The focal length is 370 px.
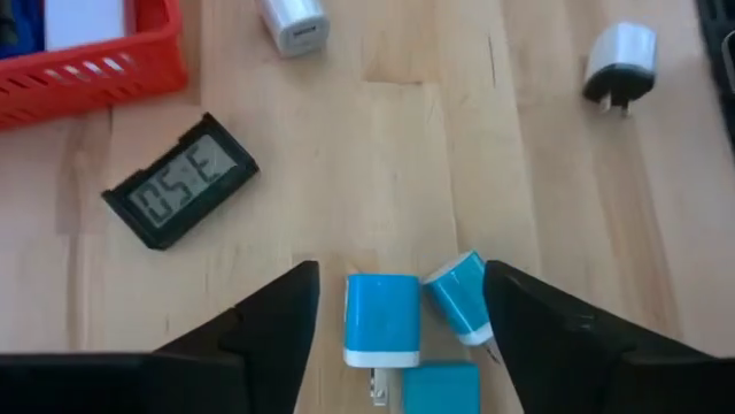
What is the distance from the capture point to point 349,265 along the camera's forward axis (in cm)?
18.9

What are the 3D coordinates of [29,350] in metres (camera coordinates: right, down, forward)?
(-0.152, 0.062, 0.164)

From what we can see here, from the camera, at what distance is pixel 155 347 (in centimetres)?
17.1

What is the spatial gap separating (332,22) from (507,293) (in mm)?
188

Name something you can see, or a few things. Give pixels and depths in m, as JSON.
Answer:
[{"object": "white charger", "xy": [293, 24], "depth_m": 0.182}, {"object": "small black digital clock", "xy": [182, 196], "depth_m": 0.175}, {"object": "teal chargers", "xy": [381, 319], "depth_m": 0.156}, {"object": "white plug", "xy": [620, 62], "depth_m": 0.203}]

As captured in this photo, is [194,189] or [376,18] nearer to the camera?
[194,189]

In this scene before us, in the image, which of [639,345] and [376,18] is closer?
[639,345]

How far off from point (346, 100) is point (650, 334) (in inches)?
6.92

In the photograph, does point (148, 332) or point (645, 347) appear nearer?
point (645, 347)

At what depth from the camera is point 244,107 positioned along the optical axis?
198 millimetres

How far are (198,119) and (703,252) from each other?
29.8 centimetres

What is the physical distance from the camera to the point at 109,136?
7.31 inches

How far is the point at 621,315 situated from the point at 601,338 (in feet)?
0.576

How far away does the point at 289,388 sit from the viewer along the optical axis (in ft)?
0.268

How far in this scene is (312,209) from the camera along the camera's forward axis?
0.192m

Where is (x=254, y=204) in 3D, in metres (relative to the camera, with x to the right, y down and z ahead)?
(-0.059, -0.003, 0.189)

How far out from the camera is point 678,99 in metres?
0.237

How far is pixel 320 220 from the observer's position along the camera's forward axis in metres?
0.192
